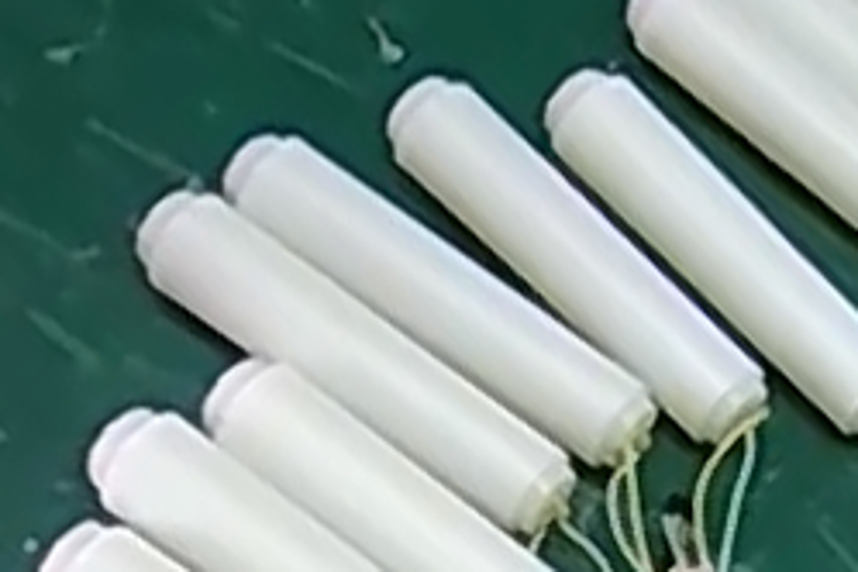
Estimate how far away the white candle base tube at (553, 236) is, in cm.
36.4
